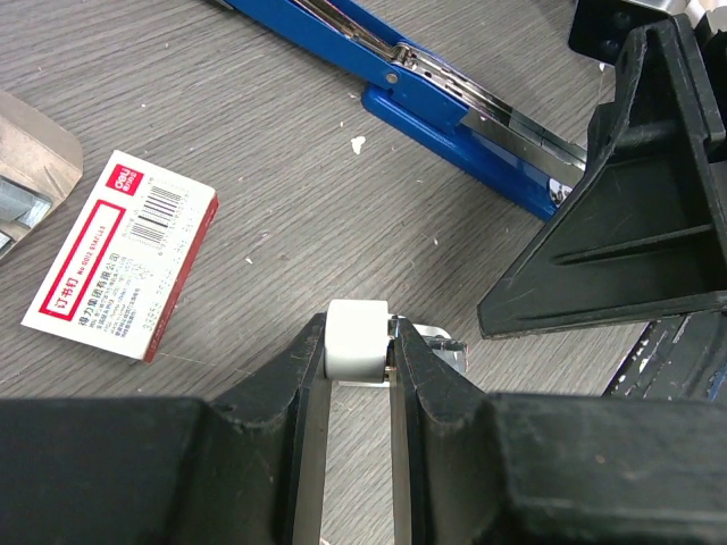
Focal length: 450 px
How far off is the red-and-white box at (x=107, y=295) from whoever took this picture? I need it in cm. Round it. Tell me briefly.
The red-and-white box at (x=107, y=295) sits 15 centimeters from the camera.
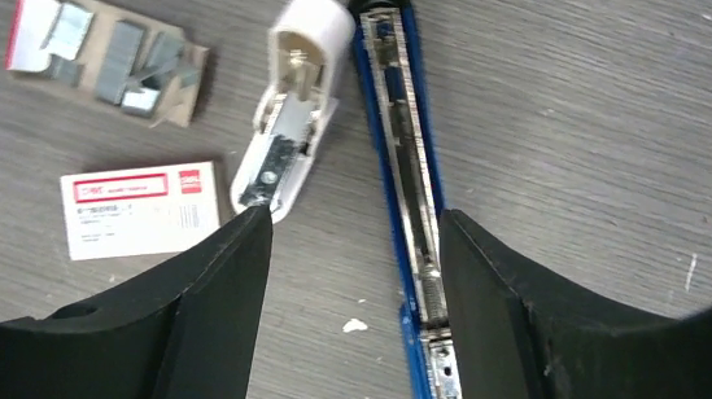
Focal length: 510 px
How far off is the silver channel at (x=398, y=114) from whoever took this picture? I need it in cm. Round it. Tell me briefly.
The silver channel at (x=398, y=114) sits 20 centimeters from the camera.
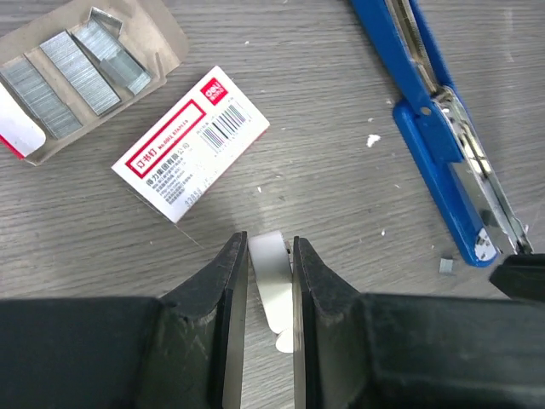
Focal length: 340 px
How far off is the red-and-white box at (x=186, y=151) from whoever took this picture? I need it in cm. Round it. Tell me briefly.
The red-and-white box at (x=186, y=151) sits 15 centimeters from the camera.
